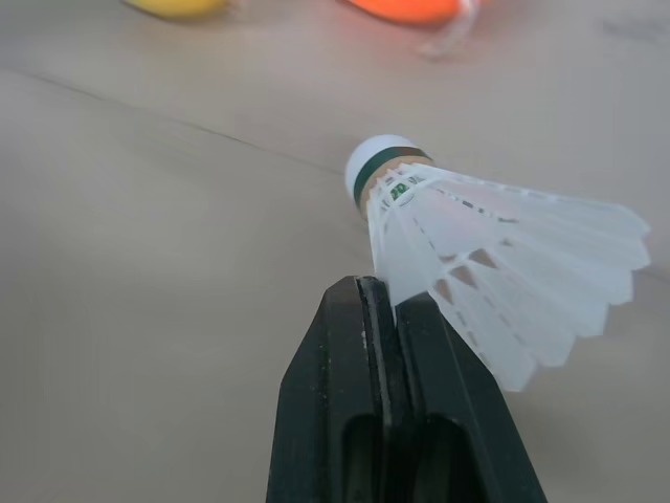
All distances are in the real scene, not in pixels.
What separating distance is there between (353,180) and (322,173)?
0.029 m

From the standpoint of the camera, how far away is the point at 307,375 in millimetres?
62

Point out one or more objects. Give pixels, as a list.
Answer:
- held shuttlecock (470, 272)

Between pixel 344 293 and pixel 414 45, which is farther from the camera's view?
pixel 414 45

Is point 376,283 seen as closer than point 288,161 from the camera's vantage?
Yes

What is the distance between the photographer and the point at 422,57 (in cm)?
20.3

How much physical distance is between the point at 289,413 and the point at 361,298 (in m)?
0.024

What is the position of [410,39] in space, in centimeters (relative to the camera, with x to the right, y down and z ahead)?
(3.8, -10.9, 21.1)

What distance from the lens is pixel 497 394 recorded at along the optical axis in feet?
0.197

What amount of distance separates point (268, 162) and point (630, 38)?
0.658 ft

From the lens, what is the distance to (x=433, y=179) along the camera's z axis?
0.128 m

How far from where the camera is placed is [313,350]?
66 millimetres

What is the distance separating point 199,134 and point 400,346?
5.60 inches

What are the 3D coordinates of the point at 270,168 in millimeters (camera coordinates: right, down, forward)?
(-26, -32, 160)

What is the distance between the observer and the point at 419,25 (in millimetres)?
205

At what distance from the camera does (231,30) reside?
22.1 cm

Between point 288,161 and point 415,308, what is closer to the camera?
point 415,308

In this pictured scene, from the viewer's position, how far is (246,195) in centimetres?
15.2
